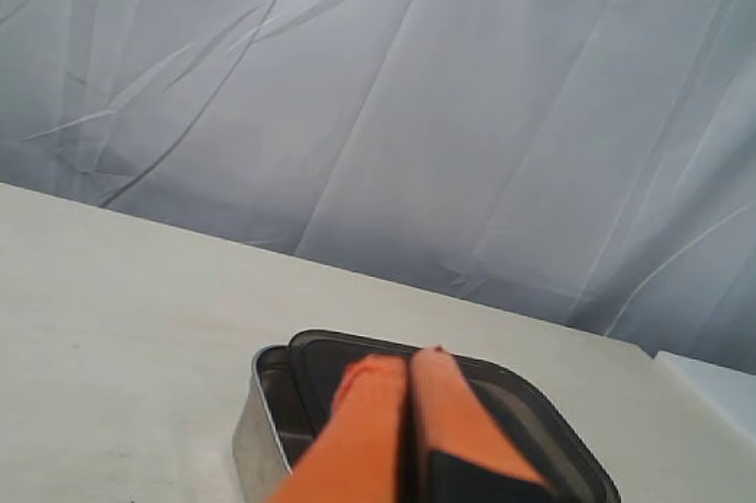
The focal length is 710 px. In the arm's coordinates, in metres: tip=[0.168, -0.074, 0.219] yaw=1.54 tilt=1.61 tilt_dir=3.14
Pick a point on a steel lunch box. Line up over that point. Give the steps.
Steel lunch box: pixel (259, 438)
Spot straight below the gripper: below the picture
Offset right in the picture: about 0.016 m
Offset up in the picture: about 0.245 m
Picture right, in the arm's axes = (cos(yaw), sin(yaw)) = (cos(1.54), sin(1.54)) = (0.031, 1.000)
Picture up, in the arm's axes = (-sin(yaw), cos(yaw)) = (-1.000, 0.031)
Move = offset right * picture right + offset up * picture up = 0.016 * (0.031, 1.000) + 0.245 * (-1.000, 0.031) = (-0.245, 0.024) m
Goal = tip + move = (0.168, -0.074) + (-0.245, 0.024) = (-0.077, -0.050) m
Length of the move = sqrt((-0.245)^2 + 0.024^2) = 0.246 m
Lined up to begin with (within 0.02 m)? 0.246 >= 0.02, so no
